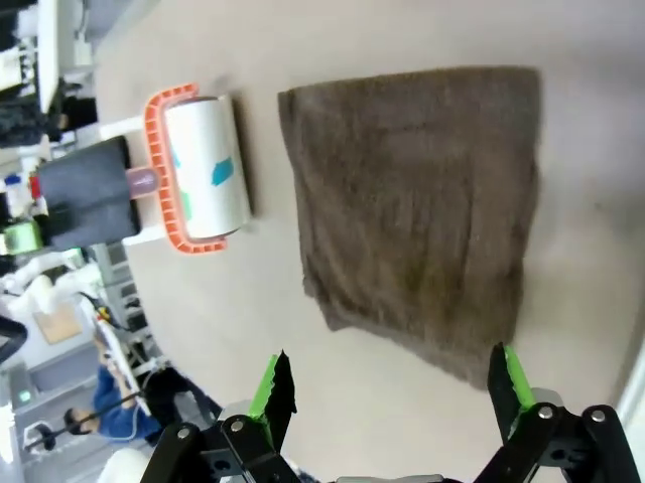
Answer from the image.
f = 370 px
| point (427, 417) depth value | 238 mm |
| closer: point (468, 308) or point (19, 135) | Point (468, 308) |
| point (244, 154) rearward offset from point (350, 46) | 100 mm |
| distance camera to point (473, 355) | 182 mm |
